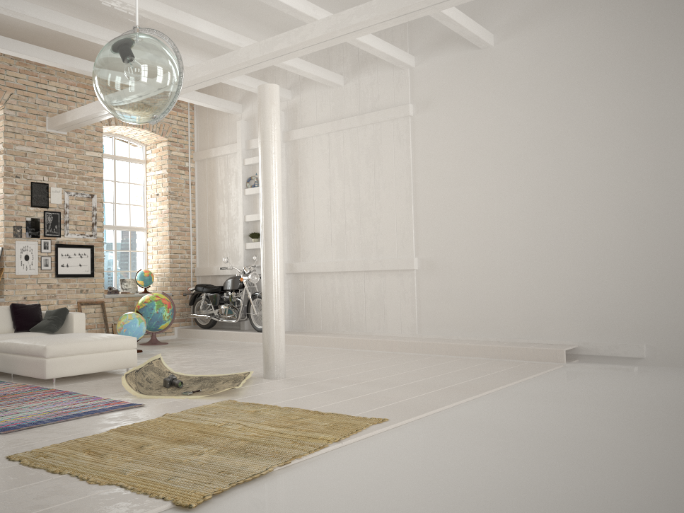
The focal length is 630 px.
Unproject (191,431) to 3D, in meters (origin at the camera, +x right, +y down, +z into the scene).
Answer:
(-1.02, 1.19, 4.19)

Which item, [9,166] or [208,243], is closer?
[9,166]

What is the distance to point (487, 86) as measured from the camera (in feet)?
29.0

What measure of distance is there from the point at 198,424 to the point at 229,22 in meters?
6.50

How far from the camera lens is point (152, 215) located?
11.7 metres

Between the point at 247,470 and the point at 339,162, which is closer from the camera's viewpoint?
the point at 247,470

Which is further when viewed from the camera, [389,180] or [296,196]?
[296,196]

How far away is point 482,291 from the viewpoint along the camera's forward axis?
8.83 meters

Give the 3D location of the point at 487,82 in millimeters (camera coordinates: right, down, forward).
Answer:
(1921, -2341, 8848)

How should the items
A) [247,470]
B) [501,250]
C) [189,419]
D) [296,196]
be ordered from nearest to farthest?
[247,470]
[189,419]
[501,250]
[296,196]

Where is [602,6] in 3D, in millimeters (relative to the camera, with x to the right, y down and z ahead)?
(3077, -2999, 8076)

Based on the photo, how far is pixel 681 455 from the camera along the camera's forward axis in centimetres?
391

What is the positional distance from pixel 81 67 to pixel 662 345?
322 inches

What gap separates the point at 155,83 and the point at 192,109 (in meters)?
9.14

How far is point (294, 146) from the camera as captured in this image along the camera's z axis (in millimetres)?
10654

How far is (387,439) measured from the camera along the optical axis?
13.6ft

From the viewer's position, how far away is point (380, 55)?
8.84 m

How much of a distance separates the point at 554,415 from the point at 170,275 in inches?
315

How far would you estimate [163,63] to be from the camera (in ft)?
10.8

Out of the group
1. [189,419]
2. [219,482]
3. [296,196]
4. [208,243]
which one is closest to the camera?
[219,482]

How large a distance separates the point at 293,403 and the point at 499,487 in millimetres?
2289

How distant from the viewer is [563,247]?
8.27 metres

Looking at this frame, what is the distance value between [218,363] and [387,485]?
4.90 metres
